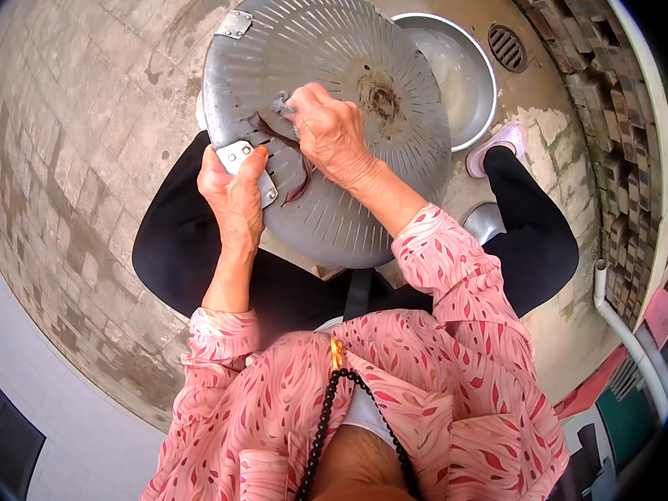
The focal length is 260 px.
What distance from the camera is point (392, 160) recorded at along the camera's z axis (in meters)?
0.361

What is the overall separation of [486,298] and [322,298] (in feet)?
0.960

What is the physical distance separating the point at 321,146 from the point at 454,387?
24.8 centimetres

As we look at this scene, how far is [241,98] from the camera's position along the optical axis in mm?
222

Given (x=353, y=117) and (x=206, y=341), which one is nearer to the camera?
(x=353, y=117)

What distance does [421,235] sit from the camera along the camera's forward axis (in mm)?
258

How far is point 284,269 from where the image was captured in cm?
41.4

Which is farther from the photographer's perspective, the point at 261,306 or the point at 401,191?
the point at 261,306

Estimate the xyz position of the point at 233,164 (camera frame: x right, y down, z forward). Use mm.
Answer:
(-99, -86, 232)

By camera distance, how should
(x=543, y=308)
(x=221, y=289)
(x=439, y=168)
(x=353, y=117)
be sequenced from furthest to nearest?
(x=543, y=308) → (x=439, y=168) → (x=221, y=289) → (x=353, y=117)

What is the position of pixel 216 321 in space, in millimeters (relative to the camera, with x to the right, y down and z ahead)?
(-130, 81, 259)

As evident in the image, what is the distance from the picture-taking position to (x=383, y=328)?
0.901 ft

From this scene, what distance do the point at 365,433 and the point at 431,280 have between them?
169mm

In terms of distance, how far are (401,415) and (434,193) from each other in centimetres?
41.3

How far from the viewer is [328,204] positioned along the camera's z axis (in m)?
0.307

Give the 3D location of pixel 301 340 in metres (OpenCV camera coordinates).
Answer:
(-0.035, 0.102, 0.277)

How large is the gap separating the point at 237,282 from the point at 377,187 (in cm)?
17.5

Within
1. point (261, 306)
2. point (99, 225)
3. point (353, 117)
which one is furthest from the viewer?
point (99, 225)

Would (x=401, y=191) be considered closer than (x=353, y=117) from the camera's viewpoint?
No

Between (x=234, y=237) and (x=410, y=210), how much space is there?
178 millimetres

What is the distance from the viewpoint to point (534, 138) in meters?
0.553

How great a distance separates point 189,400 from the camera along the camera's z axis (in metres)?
0.204

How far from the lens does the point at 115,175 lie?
0.567 metres
